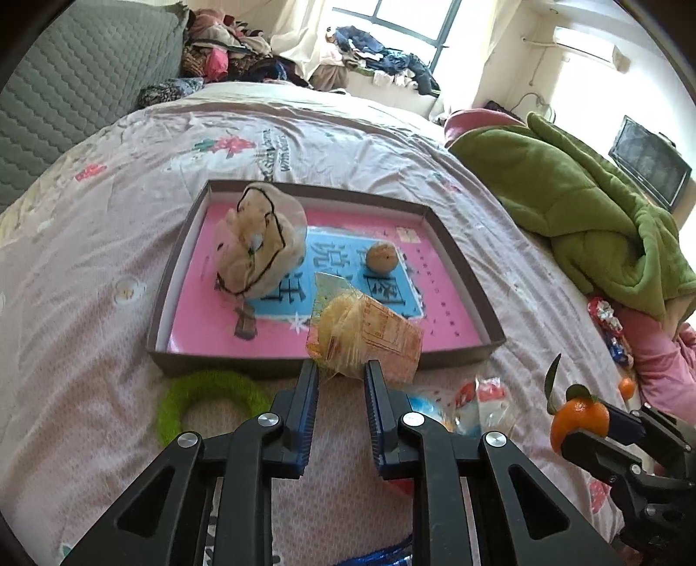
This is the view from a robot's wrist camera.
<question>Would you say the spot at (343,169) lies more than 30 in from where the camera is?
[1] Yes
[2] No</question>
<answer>[2] No</answer>
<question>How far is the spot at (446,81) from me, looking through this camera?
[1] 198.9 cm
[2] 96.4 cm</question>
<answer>[1] 198.9 cm</answer>
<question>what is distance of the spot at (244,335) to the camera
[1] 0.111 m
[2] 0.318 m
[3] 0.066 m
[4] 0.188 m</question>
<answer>[4] 0.188 m</answer>
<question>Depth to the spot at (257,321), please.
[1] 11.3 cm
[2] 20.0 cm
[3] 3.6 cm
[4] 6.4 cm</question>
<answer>[2] 20.0 cm</answer>
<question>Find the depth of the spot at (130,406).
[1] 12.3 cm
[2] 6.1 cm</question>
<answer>[1] 12.3 cm</answer>
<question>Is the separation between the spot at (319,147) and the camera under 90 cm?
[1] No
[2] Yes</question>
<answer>[2] Yes</answer>
